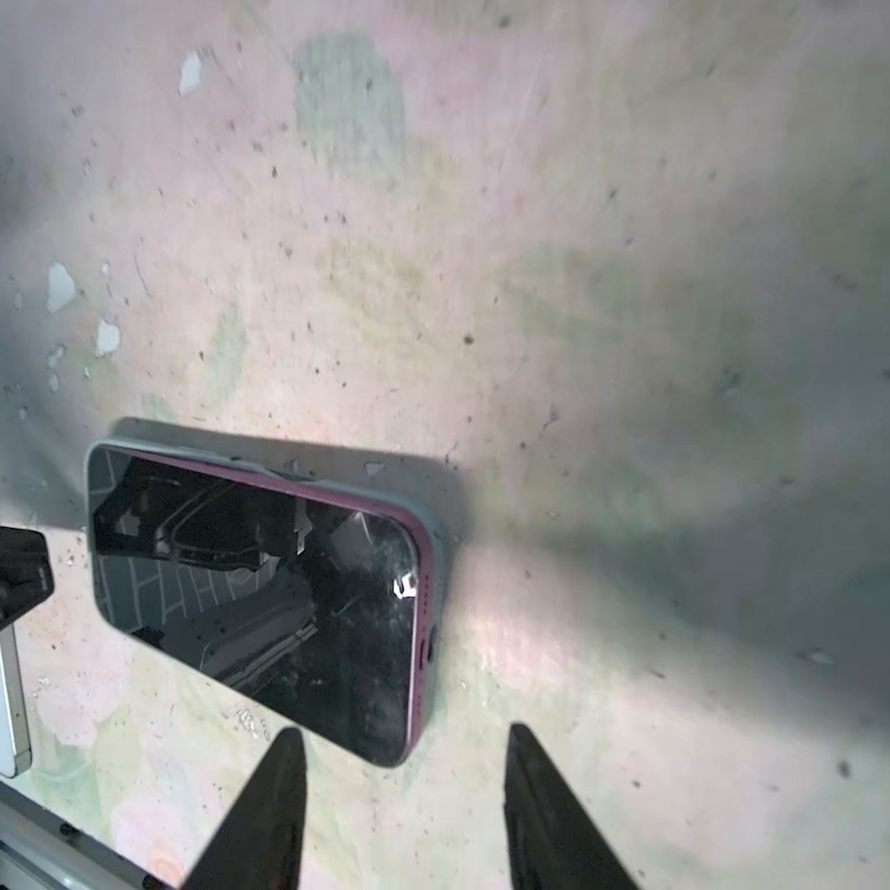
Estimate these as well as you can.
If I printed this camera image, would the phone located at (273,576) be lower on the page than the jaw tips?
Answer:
No.
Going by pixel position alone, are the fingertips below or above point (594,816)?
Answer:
The fingertips appear above point (594,816) in the frame.
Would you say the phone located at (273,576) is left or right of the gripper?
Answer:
From what I can see, left.
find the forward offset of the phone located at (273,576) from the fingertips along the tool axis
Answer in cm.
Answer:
Approximately 6.2 centimeters.
